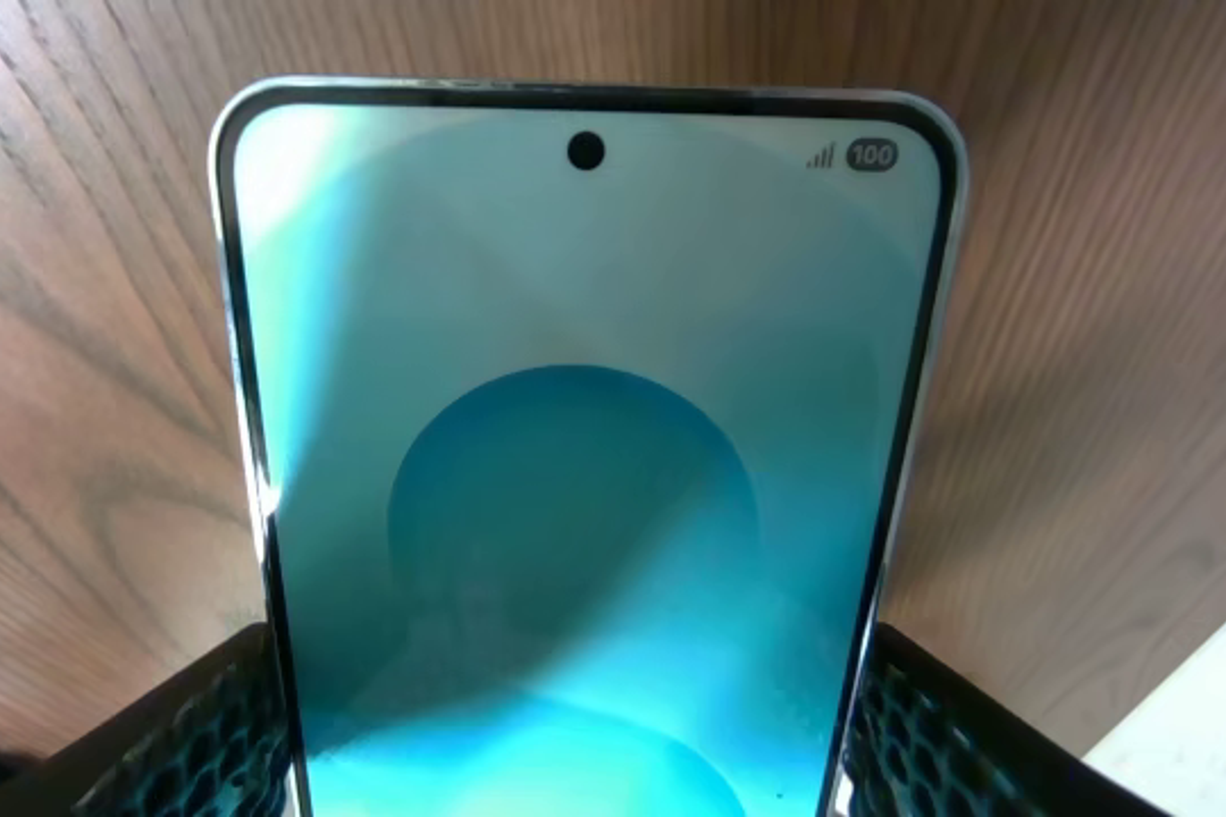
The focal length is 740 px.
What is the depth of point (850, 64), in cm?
18.2
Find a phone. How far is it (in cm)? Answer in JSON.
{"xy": [584, 291], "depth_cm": 7.5}
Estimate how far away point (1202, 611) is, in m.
0.502
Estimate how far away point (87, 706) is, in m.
0.342
